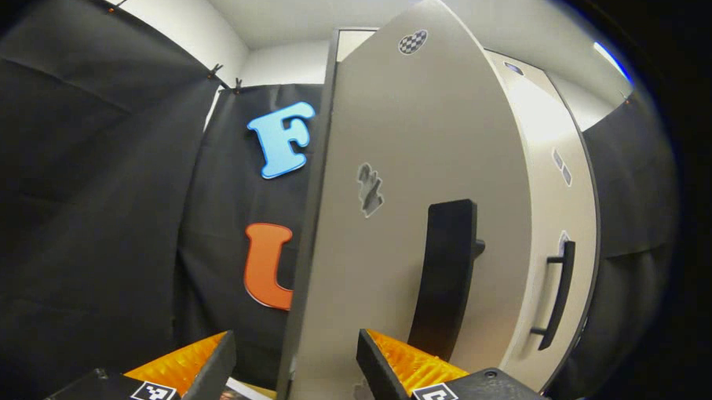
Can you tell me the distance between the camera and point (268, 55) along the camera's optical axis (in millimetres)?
1490

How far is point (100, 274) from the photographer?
14.76 inches

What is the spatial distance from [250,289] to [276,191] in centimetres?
38.8

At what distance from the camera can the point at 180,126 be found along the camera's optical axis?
68.2 centimetres

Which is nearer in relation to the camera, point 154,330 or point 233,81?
point 154,330

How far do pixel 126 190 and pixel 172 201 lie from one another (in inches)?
7.00

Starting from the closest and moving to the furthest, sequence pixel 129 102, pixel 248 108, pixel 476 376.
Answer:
pixel 476 376 → pixel 129 102 → pixel 248 108

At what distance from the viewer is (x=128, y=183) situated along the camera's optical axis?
49.6 centimetres

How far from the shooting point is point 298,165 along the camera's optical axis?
0.860 metres

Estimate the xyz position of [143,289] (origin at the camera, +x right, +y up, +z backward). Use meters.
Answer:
(-0.632, -0.299, -0.507)

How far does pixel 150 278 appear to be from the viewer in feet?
1.777

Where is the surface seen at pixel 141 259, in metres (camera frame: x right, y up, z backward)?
(-0.628, -0.187, -0.523)

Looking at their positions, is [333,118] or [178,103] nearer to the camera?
[333,118]

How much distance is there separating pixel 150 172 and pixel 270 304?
2.029 ft

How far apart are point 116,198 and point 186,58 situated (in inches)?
25.41

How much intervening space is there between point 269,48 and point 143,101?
139.5 centimetres

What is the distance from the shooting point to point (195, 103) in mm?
743

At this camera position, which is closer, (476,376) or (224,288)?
(476,376)

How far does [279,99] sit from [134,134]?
59.7 cm

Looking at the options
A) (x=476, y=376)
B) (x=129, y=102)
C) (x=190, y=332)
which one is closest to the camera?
(x=476, y=376)

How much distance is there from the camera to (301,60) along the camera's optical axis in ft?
4.718

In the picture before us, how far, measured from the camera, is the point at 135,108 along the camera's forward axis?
0.490m

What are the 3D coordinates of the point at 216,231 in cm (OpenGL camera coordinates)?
(-45.9, -11.4, -73.0)
